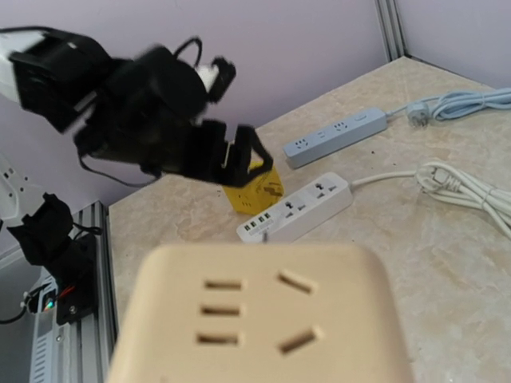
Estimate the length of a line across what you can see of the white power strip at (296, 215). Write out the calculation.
Actual size ≈ 5.5 cm
Edges: (286, 198), (307, 232)
Apparent size = √((307 − 286)² + (232 − 198)²) = 40 px
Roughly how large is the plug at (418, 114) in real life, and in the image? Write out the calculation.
Actual size ≈ 3.8 cm
Edges: (418, 102), (418, 126)
Apparent size = 126 − 102 = 24 px
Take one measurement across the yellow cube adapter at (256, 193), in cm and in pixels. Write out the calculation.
Actual size ≈ 7.9 cm
Edges: (232, 203), (281, 183)
Apparent size = √((281 − 232)² + (203 − 183)²) = 53 px
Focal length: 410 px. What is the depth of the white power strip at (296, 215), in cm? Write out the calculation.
Distance = focal length × actual size ÷ apparent size = 410 × 5.5 ÷ 40 = 56.4 cm
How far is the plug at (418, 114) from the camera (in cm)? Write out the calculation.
Distance = focal length × actual size ÷ apparent size = 410 × 3.8 ÷ 24 = 64.9 cm
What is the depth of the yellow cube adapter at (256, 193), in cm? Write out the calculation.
Distance = focal length × actual size ÷ apparent size = 410 × 7.9 ÷ 53 = 61.1 cm
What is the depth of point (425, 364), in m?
0.338
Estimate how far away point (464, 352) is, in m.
0.332
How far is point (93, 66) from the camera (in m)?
0.348
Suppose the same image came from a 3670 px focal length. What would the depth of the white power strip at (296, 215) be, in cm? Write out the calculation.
Distance = focal length × actual size ÷ apparent size = 3670 × 5.5 ÷ 40 = 504.6 cm
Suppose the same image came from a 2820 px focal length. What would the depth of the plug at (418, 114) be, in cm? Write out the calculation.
Distance = focal length × actual size ÷ apparent size = 2820 × 3.8 ÷ 24 = 446.5 cm
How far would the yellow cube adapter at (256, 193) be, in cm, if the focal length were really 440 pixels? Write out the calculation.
Distance = focal length × actual size ÷ apparent size = 440 × 7.9 ÷ 53 = 65.6 cm
